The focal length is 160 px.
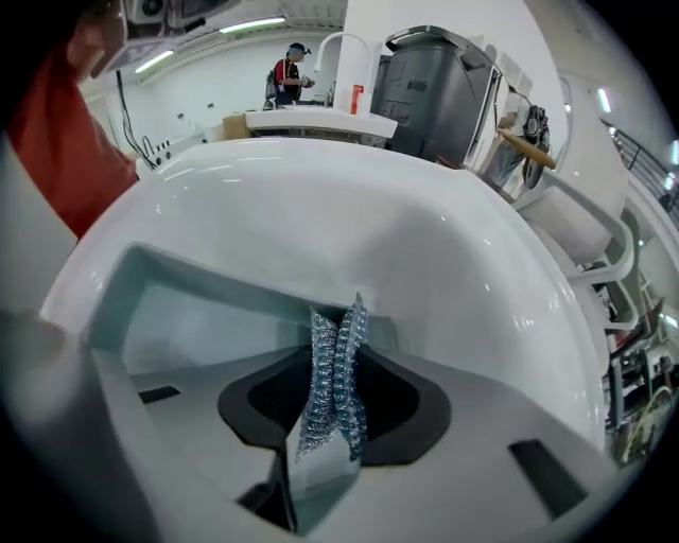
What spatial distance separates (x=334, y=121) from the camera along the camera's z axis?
382mm

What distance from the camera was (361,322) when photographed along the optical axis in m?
0.104

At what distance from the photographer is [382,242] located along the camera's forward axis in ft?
0.455

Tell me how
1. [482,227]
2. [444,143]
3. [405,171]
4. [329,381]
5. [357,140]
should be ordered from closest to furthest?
[329,381] < [482,227] < [405,171] < [357,140] < [444,143]

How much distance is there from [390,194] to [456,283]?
8.7cm

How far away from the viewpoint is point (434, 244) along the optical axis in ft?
0.383

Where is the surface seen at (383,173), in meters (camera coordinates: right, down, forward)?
(0.040, -0.090, 0.134)

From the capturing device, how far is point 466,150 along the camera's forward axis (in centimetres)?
60.6

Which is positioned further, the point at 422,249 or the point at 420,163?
the point at 420,163

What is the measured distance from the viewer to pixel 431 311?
0.375ft

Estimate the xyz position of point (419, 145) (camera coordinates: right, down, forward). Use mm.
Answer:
(391, -613, 625)

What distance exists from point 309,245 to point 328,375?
0.348 ft

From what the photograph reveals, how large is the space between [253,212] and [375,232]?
10.8cm

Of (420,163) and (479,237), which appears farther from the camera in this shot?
(420,163)

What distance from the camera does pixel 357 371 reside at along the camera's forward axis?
88 mm

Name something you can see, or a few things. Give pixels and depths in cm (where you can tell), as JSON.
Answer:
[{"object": "scrubber", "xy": [330, 407], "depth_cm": 7.7}, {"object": "pan", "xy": [179, 309]}]

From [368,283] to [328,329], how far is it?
74 millimetres

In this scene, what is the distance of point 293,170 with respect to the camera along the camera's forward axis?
11.9 cm
